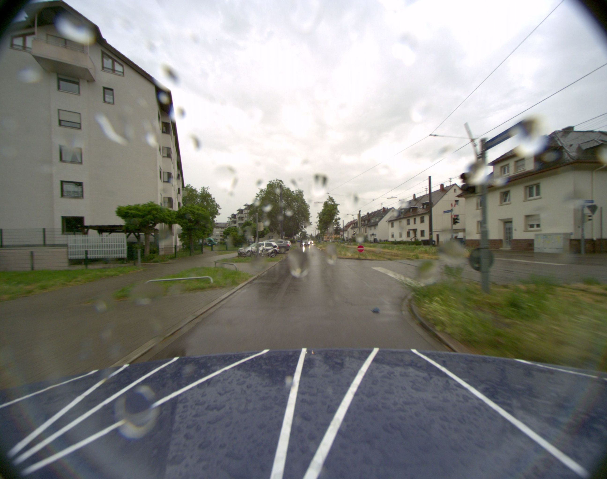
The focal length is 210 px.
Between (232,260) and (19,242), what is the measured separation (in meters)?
15.6

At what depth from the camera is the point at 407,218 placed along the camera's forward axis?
4934 cm

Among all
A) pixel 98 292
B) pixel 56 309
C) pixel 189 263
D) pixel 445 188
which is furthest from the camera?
pixel 445 188

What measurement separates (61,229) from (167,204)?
842cm

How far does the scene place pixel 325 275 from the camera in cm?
997

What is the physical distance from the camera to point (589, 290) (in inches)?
237

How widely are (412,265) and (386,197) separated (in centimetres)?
2518

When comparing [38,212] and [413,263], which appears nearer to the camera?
[413,263]

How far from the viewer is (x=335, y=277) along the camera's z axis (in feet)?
30.0

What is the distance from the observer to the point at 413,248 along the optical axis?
23173mm

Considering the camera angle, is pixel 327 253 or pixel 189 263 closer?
pixel 189 263

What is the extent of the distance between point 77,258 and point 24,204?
19.9 ft

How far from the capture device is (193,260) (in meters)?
16.7

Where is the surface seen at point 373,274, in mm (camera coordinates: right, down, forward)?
(3065, 1450, 9479)

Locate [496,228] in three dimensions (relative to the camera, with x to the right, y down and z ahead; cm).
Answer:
(2047, -143, 2277)

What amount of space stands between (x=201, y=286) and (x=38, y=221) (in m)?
18.8

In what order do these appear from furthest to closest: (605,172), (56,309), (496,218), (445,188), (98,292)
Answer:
(445,188)
(496,218)
(605,172)
(98,292)
(56,309)

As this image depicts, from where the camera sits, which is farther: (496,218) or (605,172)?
(496,218)

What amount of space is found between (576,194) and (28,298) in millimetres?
30985

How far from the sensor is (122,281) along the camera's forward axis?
8.92 metres

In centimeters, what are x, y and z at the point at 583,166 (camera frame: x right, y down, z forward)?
(2059, -556, 1571)

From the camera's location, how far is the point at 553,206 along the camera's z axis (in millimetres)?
17398

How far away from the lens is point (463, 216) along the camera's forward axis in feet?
131
